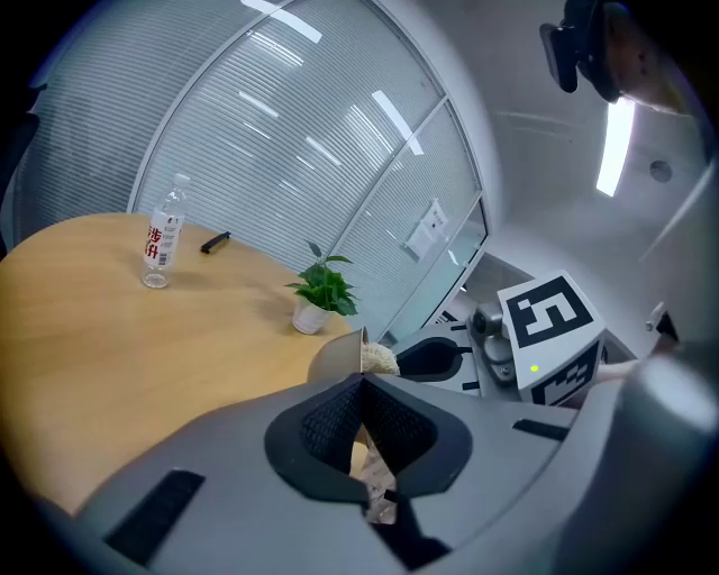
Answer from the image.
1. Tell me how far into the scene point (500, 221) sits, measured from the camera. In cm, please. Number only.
173.9
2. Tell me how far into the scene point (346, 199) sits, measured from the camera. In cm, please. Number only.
92.9
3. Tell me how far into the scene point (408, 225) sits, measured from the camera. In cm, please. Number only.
120.0
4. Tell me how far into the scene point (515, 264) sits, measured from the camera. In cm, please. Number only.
163.5
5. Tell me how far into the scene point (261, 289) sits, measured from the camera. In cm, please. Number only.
49.5
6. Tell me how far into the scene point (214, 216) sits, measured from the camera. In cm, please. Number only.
62.9
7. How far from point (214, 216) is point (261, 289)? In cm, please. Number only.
54.0
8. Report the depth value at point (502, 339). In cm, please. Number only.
10.9
